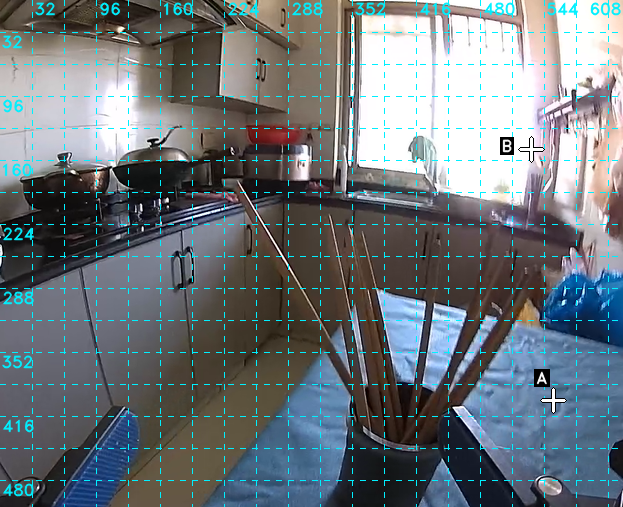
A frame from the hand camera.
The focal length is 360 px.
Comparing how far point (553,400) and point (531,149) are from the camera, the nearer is point (553,400).
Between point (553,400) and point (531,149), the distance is 1833mm.
